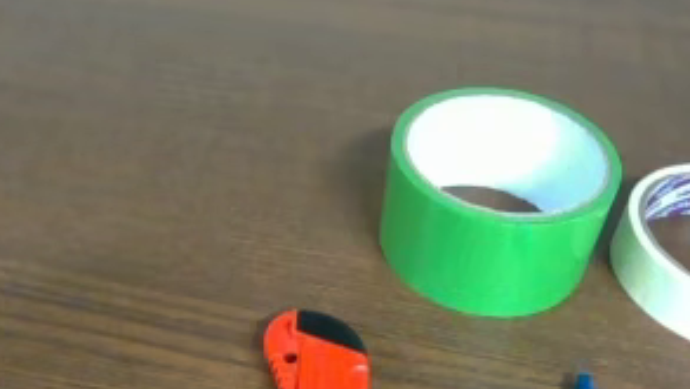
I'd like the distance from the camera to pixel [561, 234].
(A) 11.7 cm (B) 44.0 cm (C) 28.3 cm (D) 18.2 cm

C

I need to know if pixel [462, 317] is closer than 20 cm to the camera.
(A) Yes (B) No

B

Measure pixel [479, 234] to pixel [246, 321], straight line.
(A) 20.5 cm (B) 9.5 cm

B

